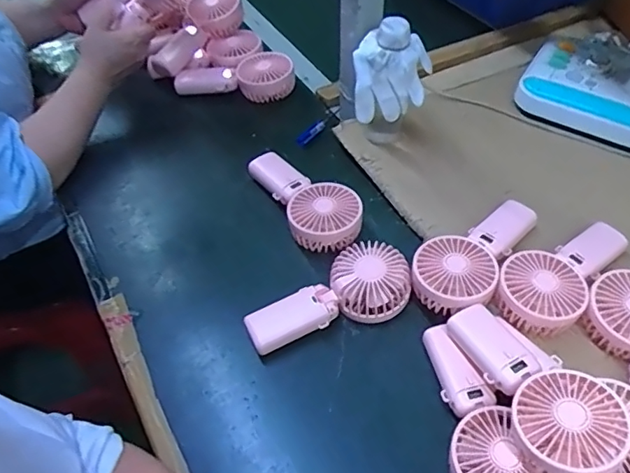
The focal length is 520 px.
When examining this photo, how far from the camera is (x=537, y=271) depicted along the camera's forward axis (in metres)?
0.527

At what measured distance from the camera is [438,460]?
1.530 feet

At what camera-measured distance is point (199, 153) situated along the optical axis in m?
0.779

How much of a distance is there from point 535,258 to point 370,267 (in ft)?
0.575

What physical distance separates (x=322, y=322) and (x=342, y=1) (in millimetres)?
391

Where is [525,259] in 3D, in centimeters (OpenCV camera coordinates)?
(22.3, 2.4, 54.0)

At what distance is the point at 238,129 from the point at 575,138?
1.600 feet

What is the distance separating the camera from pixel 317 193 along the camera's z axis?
2.119ft

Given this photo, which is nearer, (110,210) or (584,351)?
(584,351)

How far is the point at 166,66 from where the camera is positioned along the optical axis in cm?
84.3

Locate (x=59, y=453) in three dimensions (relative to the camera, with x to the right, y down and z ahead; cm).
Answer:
(-14.3, 12.2, 30.4)

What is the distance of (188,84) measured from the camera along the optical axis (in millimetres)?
837

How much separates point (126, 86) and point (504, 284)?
61.0 centimetres

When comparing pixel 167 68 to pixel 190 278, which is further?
pixel 167 68

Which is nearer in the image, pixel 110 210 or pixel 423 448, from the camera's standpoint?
pixel 423 448

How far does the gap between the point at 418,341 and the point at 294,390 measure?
0.135 m

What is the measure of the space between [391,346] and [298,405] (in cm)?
11.2

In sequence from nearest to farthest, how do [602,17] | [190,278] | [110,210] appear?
[190,278] < [110,210] < [602,17]

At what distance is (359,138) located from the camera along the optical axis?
722mm

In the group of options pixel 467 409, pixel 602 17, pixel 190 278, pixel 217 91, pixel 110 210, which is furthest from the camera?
pixel 602 17

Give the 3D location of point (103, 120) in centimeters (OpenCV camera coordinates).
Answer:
(-30.4, -16.7, 77.8)

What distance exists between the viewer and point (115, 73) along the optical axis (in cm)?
77.5

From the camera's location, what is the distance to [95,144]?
0.780 metres
